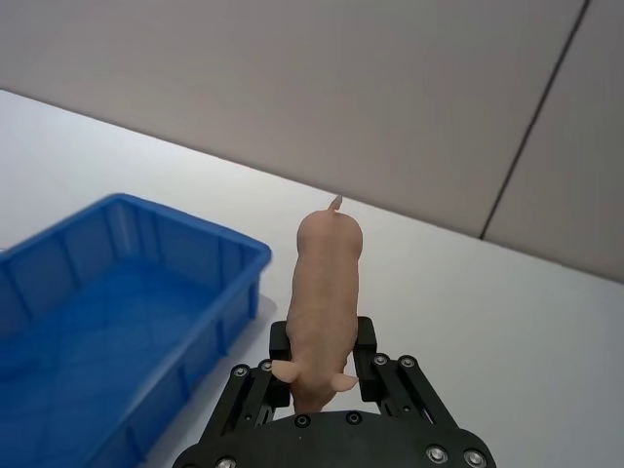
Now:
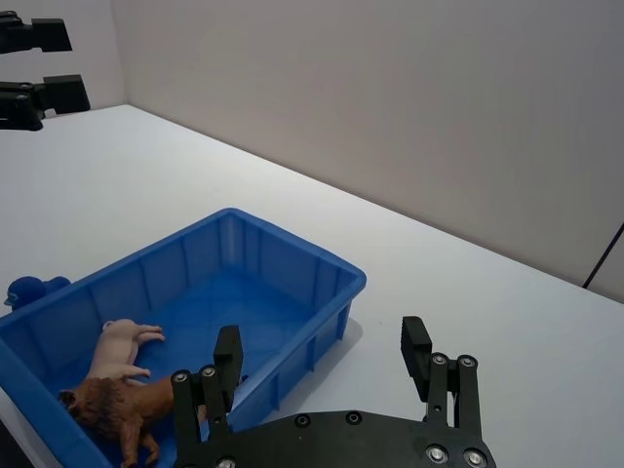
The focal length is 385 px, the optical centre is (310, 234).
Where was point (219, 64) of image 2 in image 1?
[94, 34]
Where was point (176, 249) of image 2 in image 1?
[54, 244]
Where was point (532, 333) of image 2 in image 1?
[438, 286]
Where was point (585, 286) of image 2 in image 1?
[482, 236]
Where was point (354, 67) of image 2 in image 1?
[244, 33]
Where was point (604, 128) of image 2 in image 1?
[485, 85]
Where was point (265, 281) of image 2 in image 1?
[168, 268]
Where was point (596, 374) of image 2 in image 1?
[493, 315]
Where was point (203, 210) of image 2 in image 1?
[92, 199]
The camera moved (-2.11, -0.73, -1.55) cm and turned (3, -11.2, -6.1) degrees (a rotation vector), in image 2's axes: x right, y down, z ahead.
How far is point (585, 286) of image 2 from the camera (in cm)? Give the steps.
In image 1: (482, 236)
Lens distortion: small
With the camera's turn undone = (482, 236) rotated by (-3, 11.2, 6.1) degrees = (580, 282)
Disparity in x = 580 - 585 = -5 px, too small to triangulate
Depth by eye ≈ 48.0 cm
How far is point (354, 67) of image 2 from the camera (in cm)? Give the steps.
In image 1: (244, 33)
Lens distortion: small
With the camera's turn undone = (244, 33) rotated by (-3, 11.2, 6.1) degrees = (340, 58)
Disparity in x = 340 - 354 = -14 px
Pixels from centre = 340 - 310 = 30 px
Depth = (focal length * move right - pixels from centre * move ahead) / disparity = (385 * (-2.11) - 30 * (-1.55)) / (-14) = (-812.35 - (-46.5)) / (-14) = -765.85 / (-14) = 54.7 cm
